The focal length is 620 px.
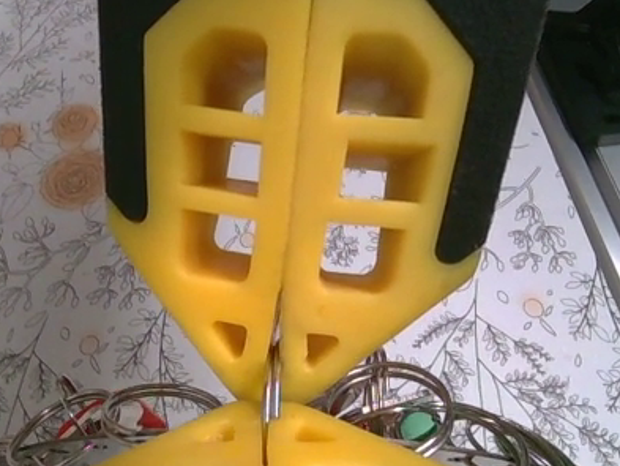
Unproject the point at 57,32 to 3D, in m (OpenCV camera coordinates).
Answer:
(-0.165, -0.131, 0.383)

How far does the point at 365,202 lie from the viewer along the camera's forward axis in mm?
82

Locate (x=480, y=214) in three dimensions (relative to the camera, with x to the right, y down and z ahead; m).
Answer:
(0.022, -0.003, 0.081)

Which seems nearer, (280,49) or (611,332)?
(280,49)

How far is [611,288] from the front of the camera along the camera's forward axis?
294 millimetres

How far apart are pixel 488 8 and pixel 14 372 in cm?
26.5

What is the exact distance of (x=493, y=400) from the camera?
10.51 inches

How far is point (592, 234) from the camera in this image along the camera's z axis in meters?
0.309

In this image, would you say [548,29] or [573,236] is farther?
[548,29]

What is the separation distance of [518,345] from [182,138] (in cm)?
23.4

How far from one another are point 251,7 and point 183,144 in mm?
20

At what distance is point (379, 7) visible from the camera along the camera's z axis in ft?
0.235

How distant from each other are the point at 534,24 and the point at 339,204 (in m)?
0.031

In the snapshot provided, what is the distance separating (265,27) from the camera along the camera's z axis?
73 millimetres

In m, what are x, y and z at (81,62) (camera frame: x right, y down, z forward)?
(-0.143, -0.107, 0.369)

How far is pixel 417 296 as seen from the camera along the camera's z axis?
0.087 m

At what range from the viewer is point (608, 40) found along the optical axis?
35.5cm

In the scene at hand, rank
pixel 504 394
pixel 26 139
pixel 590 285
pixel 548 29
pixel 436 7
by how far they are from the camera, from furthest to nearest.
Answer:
pixel 548 29, pixel 26 139, pixel 590 285, pixel 504 394, pixel 436 7

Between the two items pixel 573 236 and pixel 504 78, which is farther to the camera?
pixel 573 236

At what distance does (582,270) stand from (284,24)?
26.3 cm

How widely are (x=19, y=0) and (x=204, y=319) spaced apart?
40.1 cm

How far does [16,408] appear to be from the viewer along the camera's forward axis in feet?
0.854

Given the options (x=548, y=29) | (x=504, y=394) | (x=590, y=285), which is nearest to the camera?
(x=504, y=394)
